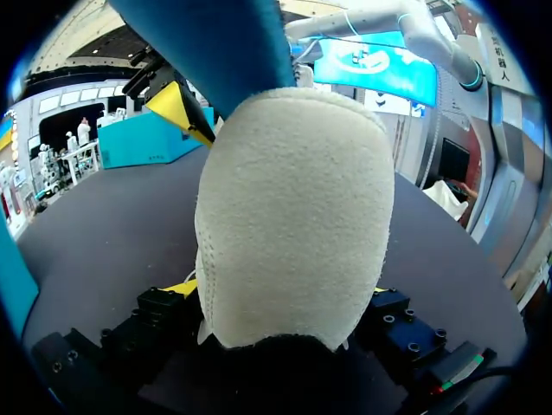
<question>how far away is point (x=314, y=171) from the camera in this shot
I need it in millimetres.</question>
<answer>Roughly 44 mm from the viewpoint.</answer>
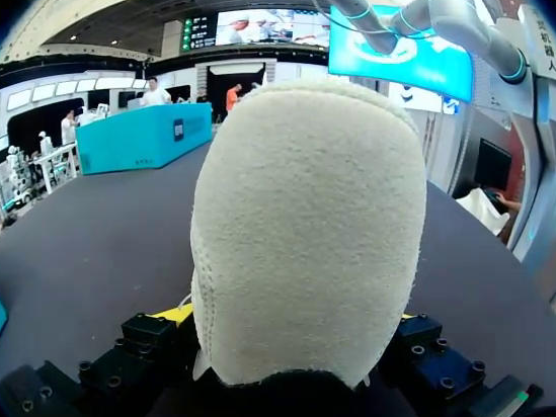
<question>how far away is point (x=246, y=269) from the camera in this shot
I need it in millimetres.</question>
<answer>Roughly 46 mm from the viewpoint.</answer>
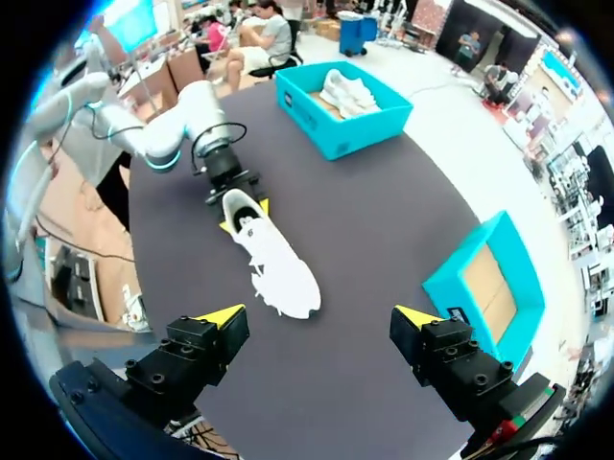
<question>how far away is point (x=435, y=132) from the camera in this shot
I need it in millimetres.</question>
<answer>Roughly 1787 mm from the viewpoint.</answer>
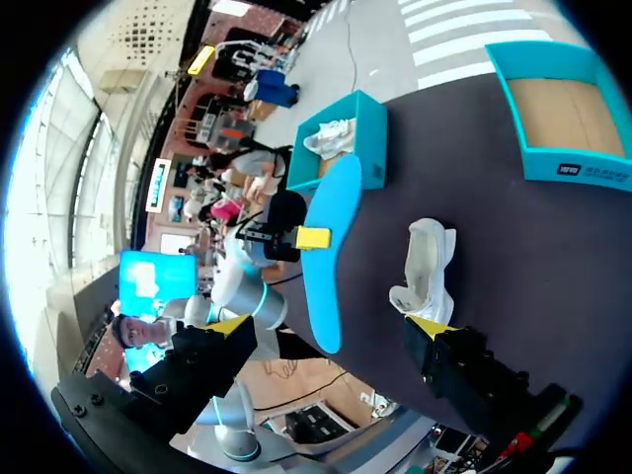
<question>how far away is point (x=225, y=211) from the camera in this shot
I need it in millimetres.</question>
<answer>Roughly 3135 mm from the viewpoint.</answer>
